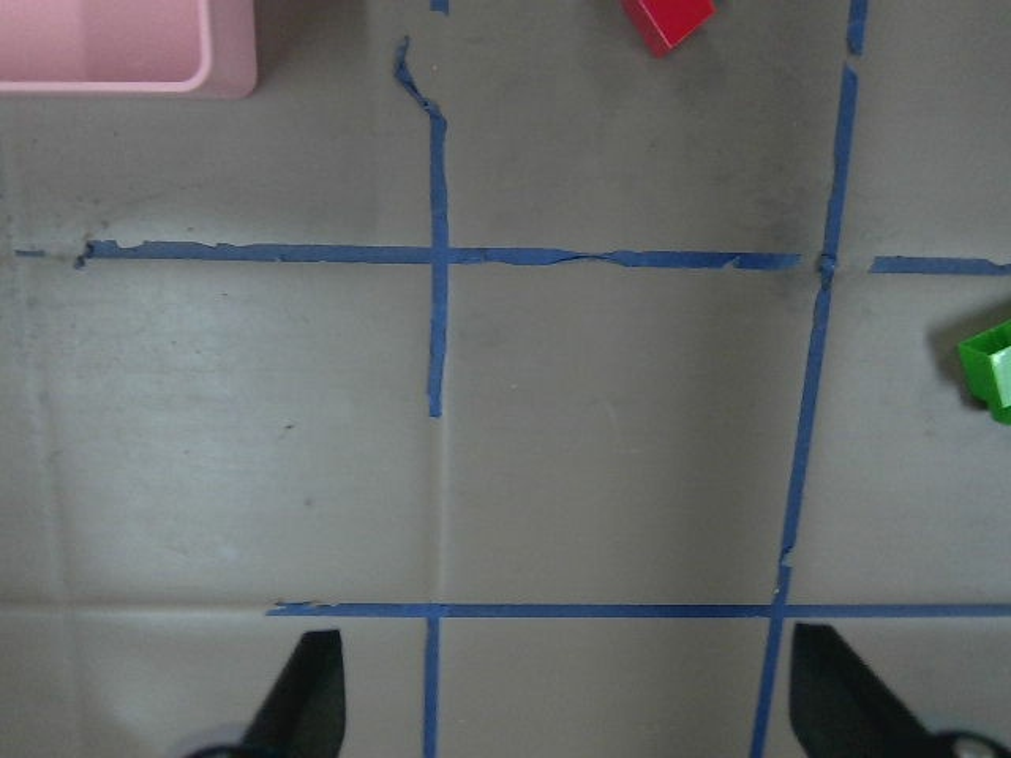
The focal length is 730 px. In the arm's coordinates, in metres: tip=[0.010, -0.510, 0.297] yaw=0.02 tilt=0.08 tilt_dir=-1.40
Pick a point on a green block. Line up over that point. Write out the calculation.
Green block: pixel (984, 354)
Spot straight below the gripper: (522, 377)
Offset right in the picture ≈ 0.279 m
Offset up in the picture ≈ 0.010 m
Picture right, in the arm's axes = (cos(yaw), sin(yaw)) = (cos(0.02), sin(0.02)) = (1.000, 0.020)
Picture up, in the arm's axes = (-sin(yaw), cos(yaw)) = (-0.020, 1.000)
Move = offset right × picture right + offset up × picture up = 0.279 × (1.000, 0.020) + 0.010 × (-0.020, 1.000) = (0.279, 0.016) m
Goal = tip + move = (0.010, -0.510) + (0.279, 0.016) = (0.289, -0.494) m
Distance to move = √(0.279² + 0.016²) = 0.279 m
Lined up before the move (within 0.02 m)? 0.279 ≥ 0.02, so no
